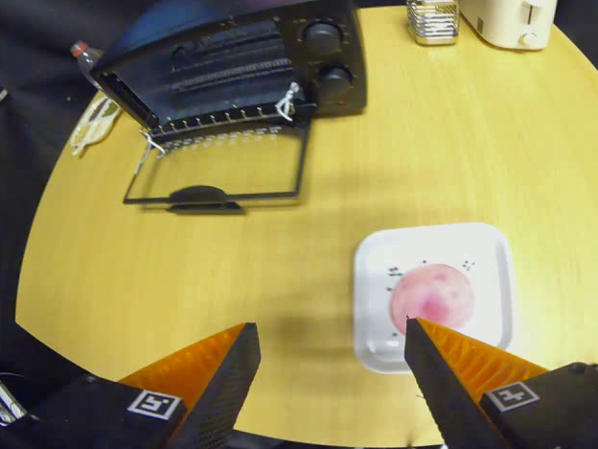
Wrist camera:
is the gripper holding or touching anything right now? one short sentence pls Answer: No, the jaws are open and there's nothing held between them.
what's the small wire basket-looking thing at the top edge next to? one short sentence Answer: It's next to a white appliance, just to the left of it.
How far off is point column 157, row 254 from whoever took this picture? A rough figure will do. Answer: 39 centimetres
What's the z-distance of the white square plate @ column 434, row 295 from the camera? A rough figure will do. Answer: 27 centimetres
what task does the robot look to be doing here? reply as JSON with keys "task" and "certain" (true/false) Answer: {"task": "possibly picking up the round pink item to put it in the open toaster oven", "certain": false}
Straight-line distance, the white square plate @ column 434, row 295 to point column 465, row 143? A rough figure will do. Answer: 22 centimetres
Estimate depth: point column 177, row 241. A rough figure will do. Answer: 39 centimetres
